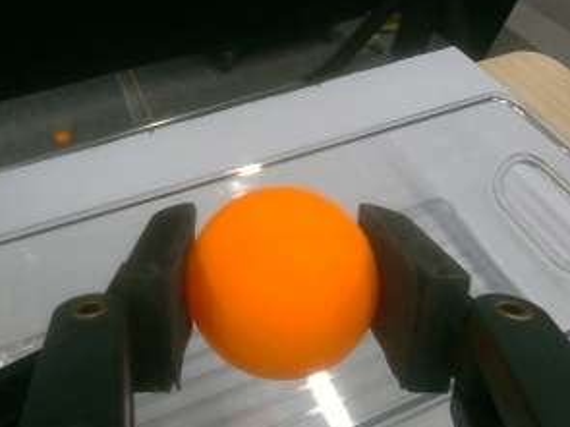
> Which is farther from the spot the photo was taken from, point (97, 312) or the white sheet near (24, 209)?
The white sheet near (24, 209) is more distant.
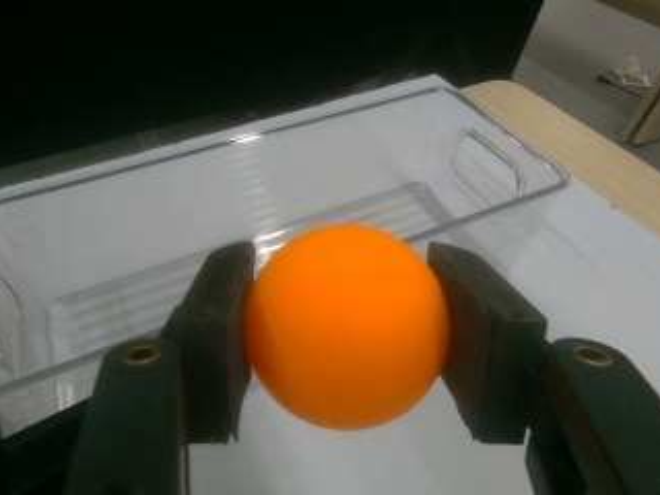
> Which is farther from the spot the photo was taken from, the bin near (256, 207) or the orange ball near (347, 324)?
The bin is more distant.
